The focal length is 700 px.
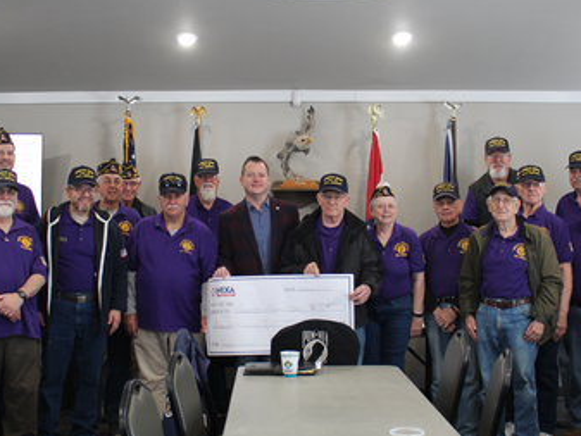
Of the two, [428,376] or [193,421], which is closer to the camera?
[193,421]

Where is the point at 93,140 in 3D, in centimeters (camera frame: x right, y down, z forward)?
(-191, -75, 670)

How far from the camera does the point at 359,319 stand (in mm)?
4517

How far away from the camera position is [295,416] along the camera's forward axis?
2.60m

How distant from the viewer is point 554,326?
4564 millimetres

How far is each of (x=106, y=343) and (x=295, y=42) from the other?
2.99 metres

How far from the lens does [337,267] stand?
14.9 ft

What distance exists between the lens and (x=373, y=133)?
22.3 ft

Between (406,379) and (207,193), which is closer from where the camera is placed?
(406,379)

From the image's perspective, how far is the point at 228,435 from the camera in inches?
93.0

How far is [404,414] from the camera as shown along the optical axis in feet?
8.62

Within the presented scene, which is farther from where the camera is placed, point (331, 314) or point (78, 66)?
point (78, 66)

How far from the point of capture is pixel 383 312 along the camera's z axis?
5028mm

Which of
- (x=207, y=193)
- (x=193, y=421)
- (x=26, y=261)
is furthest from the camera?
(x=207, y=193)

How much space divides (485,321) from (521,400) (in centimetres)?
54

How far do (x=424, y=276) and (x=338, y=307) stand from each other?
1221 millimetres

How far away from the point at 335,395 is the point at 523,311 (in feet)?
6.56

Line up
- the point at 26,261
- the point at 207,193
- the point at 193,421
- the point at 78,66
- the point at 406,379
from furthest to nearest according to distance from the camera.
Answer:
the point at 78,66 > the point at 207,193 > the point at 26,261 > the point at 406,379 > the point at 193,421

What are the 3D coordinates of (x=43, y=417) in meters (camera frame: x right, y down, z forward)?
(-1.60, 1.30, 4.49)

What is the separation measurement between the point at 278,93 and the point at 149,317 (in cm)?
307

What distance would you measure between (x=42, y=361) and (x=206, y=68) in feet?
10.0

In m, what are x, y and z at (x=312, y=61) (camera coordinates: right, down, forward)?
(0.20, -1.40, 6.30)

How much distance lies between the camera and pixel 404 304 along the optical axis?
16.5 ft
